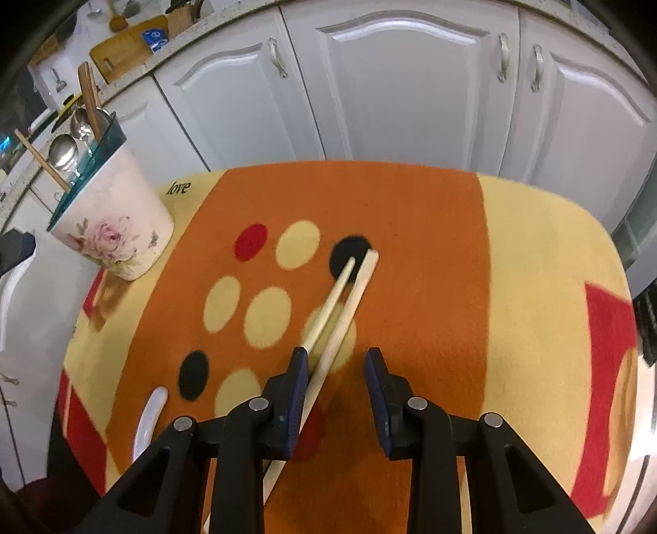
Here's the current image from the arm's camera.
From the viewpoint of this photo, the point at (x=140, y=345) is 16.5 centimeters away.
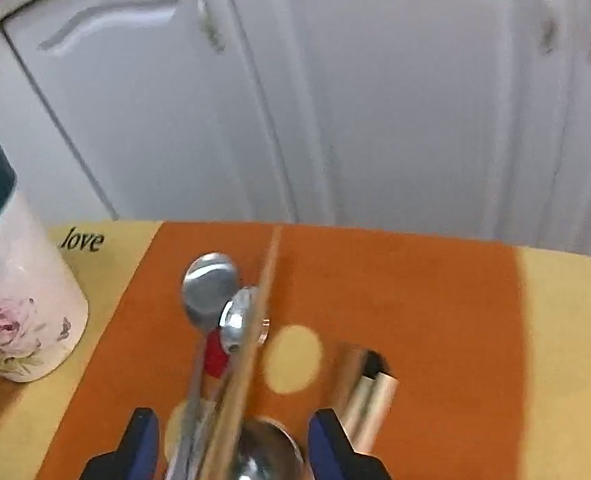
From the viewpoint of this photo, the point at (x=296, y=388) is 20.5 centimeters away.
